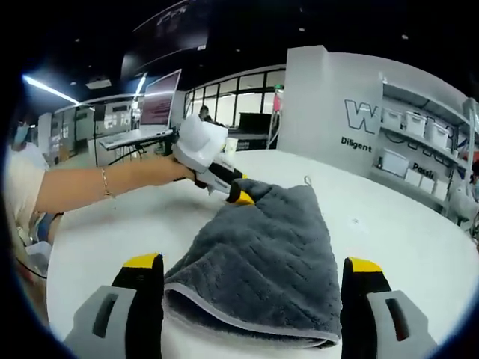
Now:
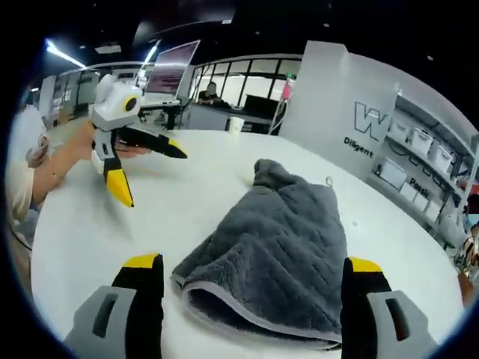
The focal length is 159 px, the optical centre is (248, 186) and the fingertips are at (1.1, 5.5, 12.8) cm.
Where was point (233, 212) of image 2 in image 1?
[209, 226]
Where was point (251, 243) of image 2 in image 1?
[222, 251]
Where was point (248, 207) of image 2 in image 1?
[223, 220]
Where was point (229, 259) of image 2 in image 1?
[196, 265]
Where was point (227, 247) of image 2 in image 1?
[200, 256]
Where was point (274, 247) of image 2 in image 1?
[247, 253]
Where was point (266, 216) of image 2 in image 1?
[240, 225]
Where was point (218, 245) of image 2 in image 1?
[194, 256]
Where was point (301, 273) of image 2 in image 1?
[274, 273]
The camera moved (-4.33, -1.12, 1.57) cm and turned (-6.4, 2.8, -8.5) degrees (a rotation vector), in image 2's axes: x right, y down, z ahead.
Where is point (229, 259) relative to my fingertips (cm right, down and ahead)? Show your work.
Match in image 1: (196, 265)
Lens distortion: too large to triangulate
Depth by eye ≈ 12.0 cm
Right of the camera ≈ -1.5 cm
Down from the camera ≈ 6.0 cm
From the fingertips = (right, down, depth) − fingertips = (-1.5, 6.0, 12.0) − (1.1, 5.5, 12.8) = (-2.6, 0.5, -0.8) cm
Is that point where the fingertips would close? maybe
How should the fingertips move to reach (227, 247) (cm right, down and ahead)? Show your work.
Match in image 1: (200, 256)
Lens distortion: too large to triangulate
Depth by eye ≈ 15.5 cm
Right of the camera ≈ -2.2 cm
Down from the camera ≈ 6.2 cm
From the fingertips = (right, down, depth) − fingertips = (-2.2, 6.2, 15.5) − (1.1, 5.5, 12.8) = (-3.3, 0.7, 2.7) cm
Is that point where the fingertips would close? no
